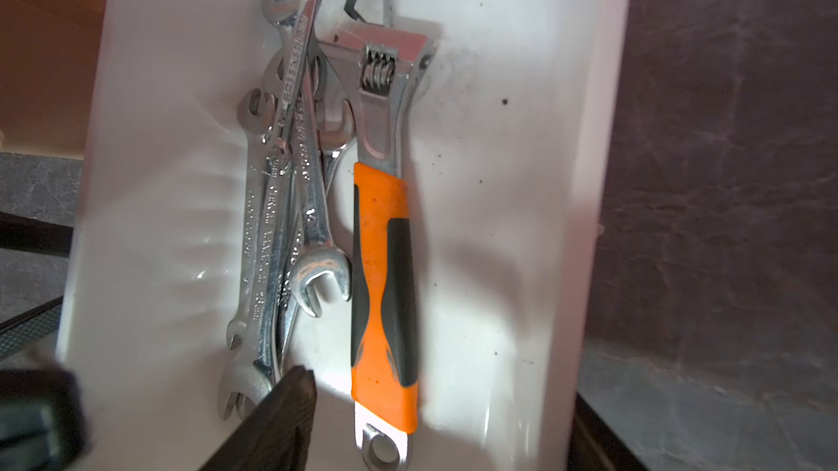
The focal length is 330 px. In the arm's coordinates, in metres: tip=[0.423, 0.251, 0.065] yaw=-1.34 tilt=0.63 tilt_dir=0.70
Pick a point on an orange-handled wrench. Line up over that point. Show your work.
Orange-handled wrench: at (383, 275)
Where the gripper would land: (449, 343)
Offset right in the picture ≈ -0.023 m
Offset up in the picture ≈ 0.026 m
Picture right, in the arm's axes = (cos(yaw), sin(yaw)) = (cos(-1.34), sin(-1.34)) = (0.229, -0.973)
Picture up, in the arm's axes = (-sin(yaw), cos(yaw)) = (0.973, 0.229)
Move = offset right × picture right + offset up × picture up = -0.023 × (0.229, -0.973) + 0.026 × (0.973, 0.229) = (0.020, 0.028) m
New position = tip + move = (0.423, 0.251) + (0.020, 0.028) = (0.443, 0.279) m
Distance to move = √(0.020² + 0.028²) = 0.034 m
Lined up before the move (within 0.02 m)? 0.034 ≥ 0.02, so no
